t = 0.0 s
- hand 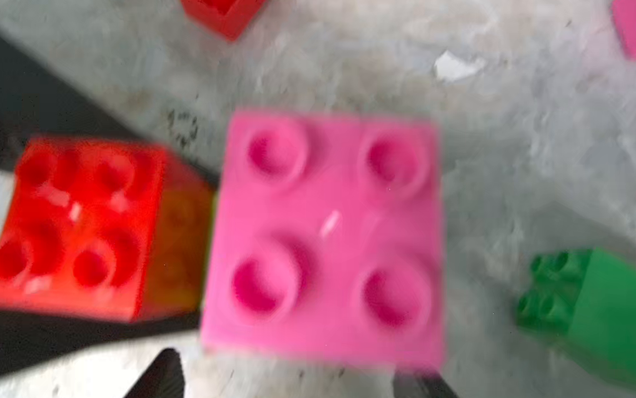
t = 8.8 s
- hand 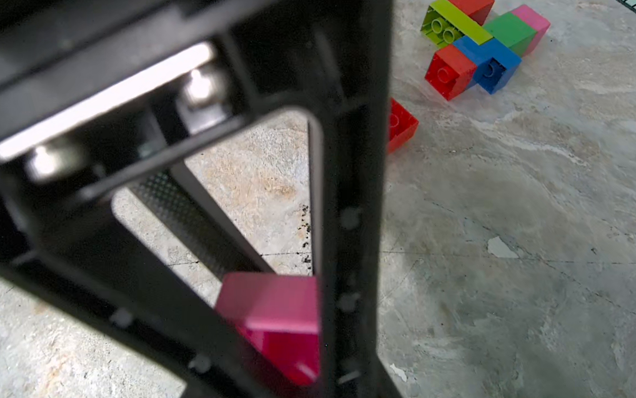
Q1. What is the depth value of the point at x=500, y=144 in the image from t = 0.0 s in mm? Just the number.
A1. 188

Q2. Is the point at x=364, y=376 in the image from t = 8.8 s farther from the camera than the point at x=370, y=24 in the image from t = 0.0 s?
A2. no

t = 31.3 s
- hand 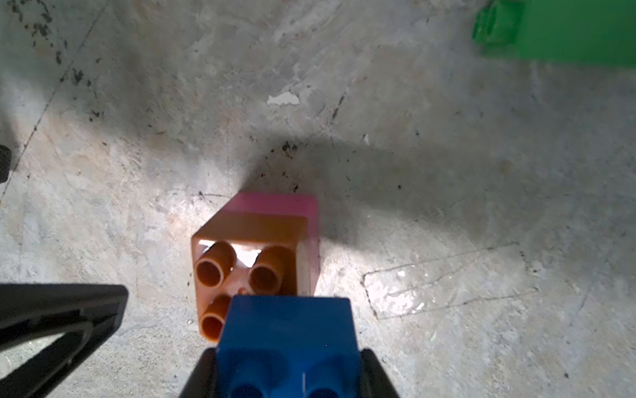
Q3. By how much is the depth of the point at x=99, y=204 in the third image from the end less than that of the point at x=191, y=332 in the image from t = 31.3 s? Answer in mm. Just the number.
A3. 97

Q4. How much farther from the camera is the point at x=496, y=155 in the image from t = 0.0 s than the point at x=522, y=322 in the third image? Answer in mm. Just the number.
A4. 43

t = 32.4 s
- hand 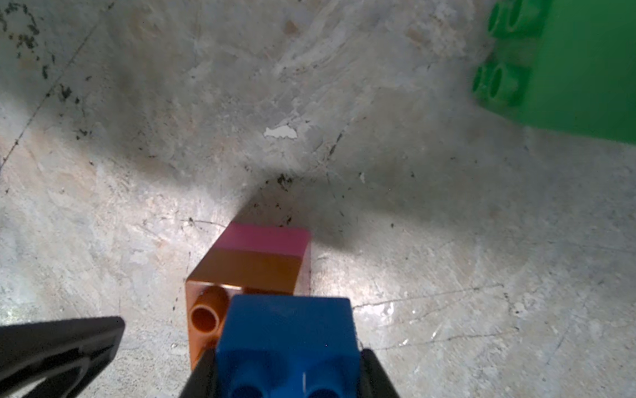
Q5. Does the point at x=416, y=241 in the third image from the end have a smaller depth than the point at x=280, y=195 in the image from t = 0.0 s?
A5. no

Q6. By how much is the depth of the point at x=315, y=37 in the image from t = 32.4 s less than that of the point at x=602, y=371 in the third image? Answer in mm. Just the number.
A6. 26

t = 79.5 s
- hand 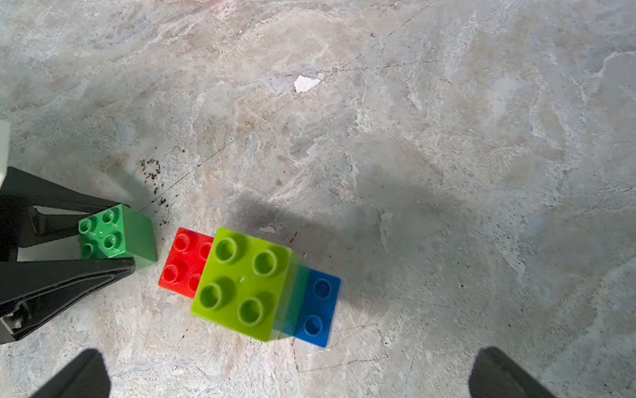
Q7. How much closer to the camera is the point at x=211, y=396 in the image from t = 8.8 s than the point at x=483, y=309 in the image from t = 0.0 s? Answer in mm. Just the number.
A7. 103

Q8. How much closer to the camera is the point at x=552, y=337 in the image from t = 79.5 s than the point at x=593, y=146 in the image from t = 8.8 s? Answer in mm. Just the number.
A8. 115

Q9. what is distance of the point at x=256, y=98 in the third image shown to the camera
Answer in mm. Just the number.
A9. 131

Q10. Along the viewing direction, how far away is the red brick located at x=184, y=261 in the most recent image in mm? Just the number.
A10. 208

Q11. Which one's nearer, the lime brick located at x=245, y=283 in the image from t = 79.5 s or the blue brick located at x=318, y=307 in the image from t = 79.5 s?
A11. lime brick

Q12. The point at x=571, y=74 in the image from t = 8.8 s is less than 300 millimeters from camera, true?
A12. no

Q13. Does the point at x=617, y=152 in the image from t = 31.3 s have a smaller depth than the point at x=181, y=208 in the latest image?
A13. yes

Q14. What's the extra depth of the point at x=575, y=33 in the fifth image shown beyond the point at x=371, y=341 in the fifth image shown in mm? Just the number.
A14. 43

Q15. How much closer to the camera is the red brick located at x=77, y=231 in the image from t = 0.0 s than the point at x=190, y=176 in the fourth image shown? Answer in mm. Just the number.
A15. 68

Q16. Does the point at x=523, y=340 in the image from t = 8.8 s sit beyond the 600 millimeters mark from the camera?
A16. no

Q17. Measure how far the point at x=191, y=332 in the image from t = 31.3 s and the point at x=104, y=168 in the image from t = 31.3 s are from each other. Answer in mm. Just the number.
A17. 76

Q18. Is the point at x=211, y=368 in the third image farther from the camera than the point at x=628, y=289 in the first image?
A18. no

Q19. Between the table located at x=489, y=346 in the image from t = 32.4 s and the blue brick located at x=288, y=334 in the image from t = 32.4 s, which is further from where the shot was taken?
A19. table

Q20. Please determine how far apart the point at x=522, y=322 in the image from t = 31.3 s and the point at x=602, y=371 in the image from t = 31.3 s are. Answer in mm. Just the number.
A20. 30

